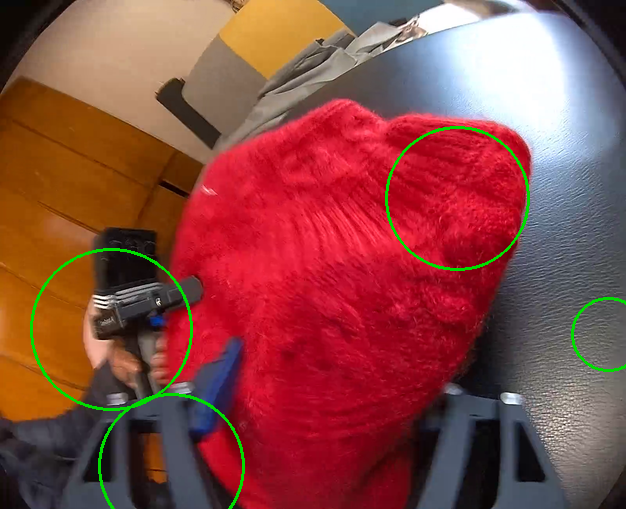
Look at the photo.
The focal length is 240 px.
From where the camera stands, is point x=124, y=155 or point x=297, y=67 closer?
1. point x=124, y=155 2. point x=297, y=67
2

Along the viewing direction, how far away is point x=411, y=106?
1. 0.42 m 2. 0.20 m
2

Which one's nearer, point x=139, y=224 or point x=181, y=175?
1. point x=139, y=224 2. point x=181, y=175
1

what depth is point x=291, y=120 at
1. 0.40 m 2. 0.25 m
1

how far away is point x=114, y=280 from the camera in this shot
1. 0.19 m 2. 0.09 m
1

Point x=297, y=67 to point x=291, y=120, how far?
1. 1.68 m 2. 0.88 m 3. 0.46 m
3

